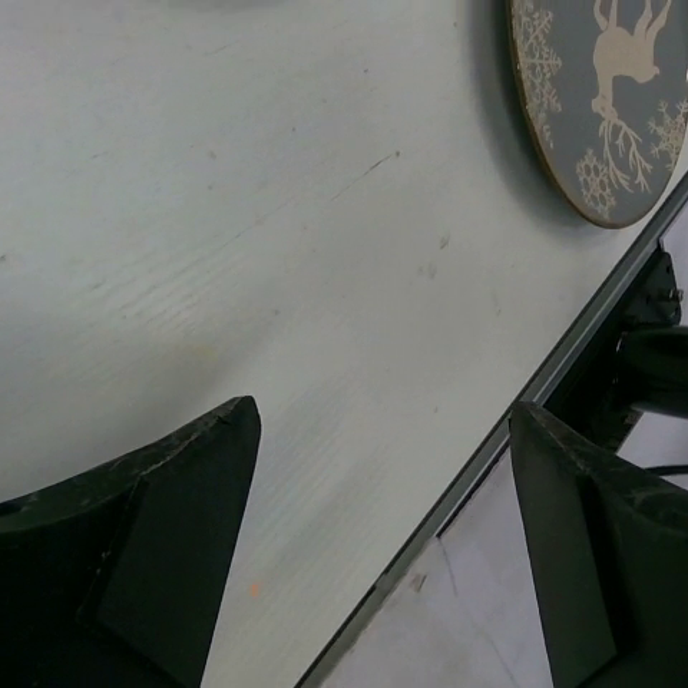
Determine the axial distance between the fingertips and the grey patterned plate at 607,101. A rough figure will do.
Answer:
~26 centimeters.
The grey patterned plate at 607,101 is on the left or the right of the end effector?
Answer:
Right.
